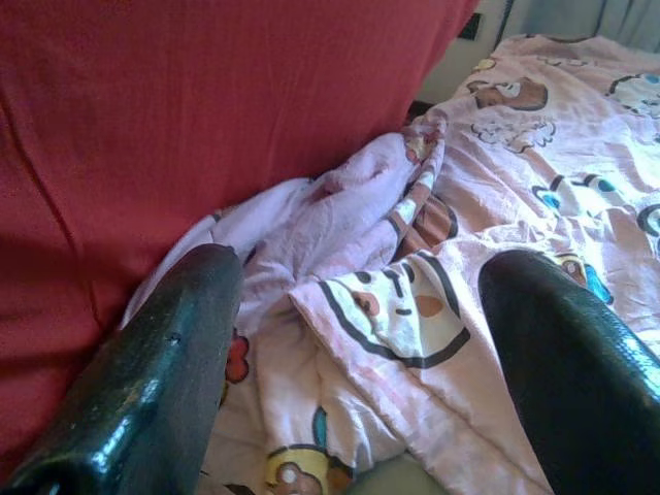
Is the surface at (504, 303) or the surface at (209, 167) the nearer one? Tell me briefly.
the surface at (504, 303)
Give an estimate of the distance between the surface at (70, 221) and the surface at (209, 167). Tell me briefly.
~15.0 cm
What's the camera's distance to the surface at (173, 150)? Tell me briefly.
It's 34.4 cm away.
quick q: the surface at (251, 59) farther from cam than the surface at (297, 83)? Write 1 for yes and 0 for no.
0
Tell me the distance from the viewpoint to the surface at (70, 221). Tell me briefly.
28.7 cm from the camera.
